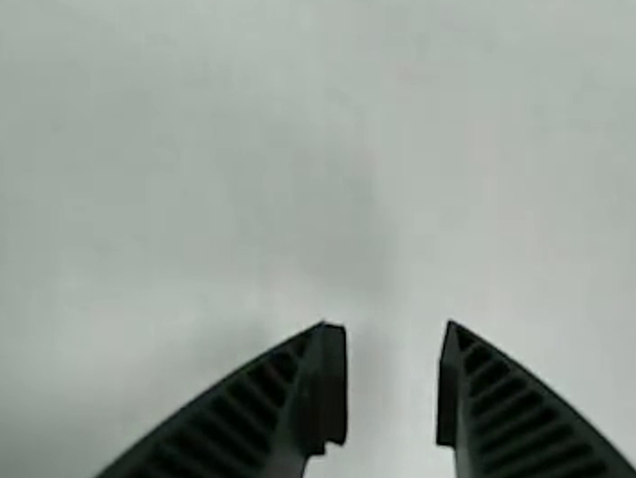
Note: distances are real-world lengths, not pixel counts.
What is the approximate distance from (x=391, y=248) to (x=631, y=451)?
0.057 metres

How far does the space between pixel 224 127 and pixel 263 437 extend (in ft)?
0.183

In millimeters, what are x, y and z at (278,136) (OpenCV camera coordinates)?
(-7, -17, 138)

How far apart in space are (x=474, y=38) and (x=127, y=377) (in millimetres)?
86

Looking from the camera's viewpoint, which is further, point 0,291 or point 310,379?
point 0,291

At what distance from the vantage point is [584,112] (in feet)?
0.429

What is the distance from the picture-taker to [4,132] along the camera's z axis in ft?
0.466

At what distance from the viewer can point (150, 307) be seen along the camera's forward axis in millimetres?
148

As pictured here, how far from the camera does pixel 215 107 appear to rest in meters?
0.138

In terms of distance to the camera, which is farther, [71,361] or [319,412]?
[71,361]

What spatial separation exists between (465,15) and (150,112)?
0.179 ft

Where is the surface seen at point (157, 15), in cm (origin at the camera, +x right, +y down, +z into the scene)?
(-2.6, -3.6, 13.5)

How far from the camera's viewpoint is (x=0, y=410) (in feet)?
0.513

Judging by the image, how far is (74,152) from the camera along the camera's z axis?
0.142m

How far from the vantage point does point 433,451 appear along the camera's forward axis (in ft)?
0.486

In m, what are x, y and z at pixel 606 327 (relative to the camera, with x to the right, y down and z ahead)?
(0.050, 0.015, 0.139)

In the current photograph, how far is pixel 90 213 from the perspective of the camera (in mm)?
144

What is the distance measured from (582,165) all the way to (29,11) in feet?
0.309

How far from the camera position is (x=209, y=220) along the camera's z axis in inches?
5.62

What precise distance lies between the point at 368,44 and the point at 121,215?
2.03 inches
